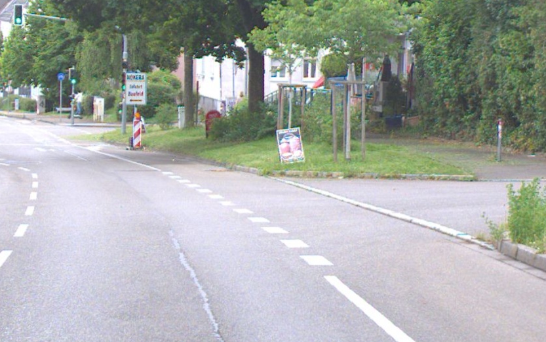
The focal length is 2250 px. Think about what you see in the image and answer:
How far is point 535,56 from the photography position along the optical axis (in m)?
56.5

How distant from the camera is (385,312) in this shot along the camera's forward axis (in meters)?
17.7

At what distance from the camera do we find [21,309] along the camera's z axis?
17682 millimetres

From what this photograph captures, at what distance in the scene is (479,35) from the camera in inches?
2475

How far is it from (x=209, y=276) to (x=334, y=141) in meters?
37.6

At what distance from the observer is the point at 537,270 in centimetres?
2171

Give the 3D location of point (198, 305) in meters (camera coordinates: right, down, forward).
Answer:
(-0.60, 1.07, 18.02)

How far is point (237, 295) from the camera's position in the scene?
1927 cm

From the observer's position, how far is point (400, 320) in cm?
1695

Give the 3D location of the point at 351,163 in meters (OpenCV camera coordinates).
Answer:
(1.77, -0.16, 50.48)

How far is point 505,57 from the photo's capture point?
59.5 m

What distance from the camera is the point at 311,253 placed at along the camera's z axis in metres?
24.7

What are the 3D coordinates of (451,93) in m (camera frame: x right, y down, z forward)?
(5.39, -2.32, 67.78)
